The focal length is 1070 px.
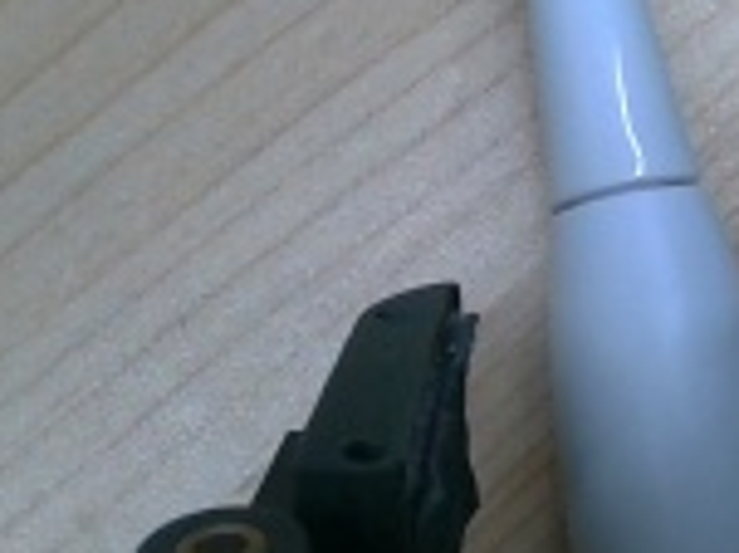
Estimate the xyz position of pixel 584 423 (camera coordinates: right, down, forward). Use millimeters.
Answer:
(19, 13, 90)

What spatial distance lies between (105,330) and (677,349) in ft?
0.225

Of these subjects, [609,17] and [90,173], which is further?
[90,173]

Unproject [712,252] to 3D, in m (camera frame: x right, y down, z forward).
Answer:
(0.030, -0.002, 0.090)

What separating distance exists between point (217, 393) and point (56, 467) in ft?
0.066

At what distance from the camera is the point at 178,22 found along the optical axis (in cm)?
13.0

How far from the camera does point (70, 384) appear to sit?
0.127 m

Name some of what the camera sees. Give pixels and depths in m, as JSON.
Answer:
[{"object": "slim grey-white handle", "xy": [672, 457], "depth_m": 0.085}]

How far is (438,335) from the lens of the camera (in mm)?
89

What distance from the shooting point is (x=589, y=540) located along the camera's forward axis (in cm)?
8.9

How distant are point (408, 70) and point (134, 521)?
0.060 metres

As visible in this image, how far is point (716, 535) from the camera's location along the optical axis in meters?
0.083

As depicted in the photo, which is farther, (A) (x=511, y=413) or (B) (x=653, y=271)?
(A) (x=511, y=413)

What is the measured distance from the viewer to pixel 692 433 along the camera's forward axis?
85mm

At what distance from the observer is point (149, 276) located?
0.416 ft

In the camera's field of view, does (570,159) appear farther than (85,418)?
No

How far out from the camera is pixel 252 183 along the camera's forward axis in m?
0.126

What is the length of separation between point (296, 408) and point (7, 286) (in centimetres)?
3.6
